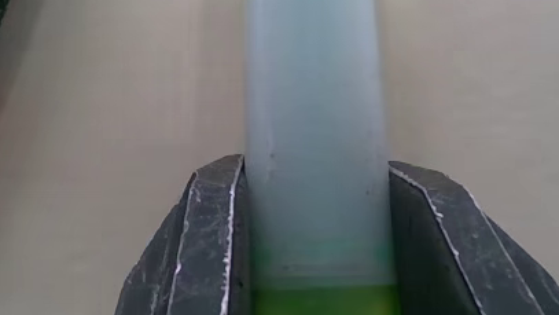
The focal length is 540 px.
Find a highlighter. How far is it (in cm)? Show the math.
Location: (312, 88)
Opposite edges: (245, 167), (387, 163)
Size in the image = sqrt((387 - 245)**2 + (167 - 163)**2) = 142 px
Actual size ~ 2.3 cm
Depth = focal length * actual size / size in the image = 540 * 2.3 / 142 = 8.7 cm
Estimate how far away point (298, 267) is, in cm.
8.3
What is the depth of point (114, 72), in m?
0.108
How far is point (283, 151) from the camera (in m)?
0.087
